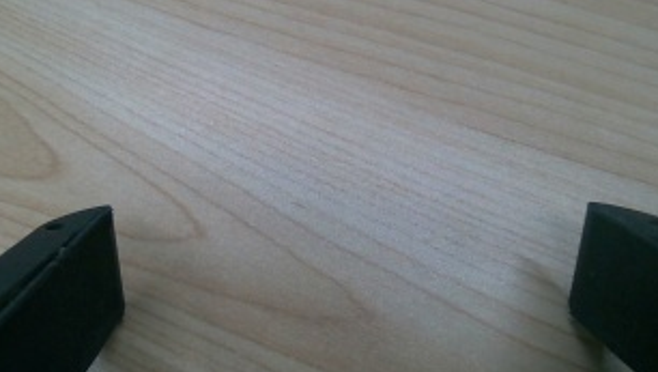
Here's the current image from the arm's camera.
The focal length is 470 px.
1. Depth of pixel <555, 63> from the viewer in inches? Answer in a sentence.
Relative to the camera, pixel <555, 63> sits at a depth of 5.1 inches.
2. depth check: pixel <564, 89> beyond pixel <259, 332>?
Yep.
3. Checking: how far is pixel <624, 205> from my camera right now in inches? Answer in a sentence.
From the viewpoint of this photo, pixel <624, 205> is 4.3 inches away.
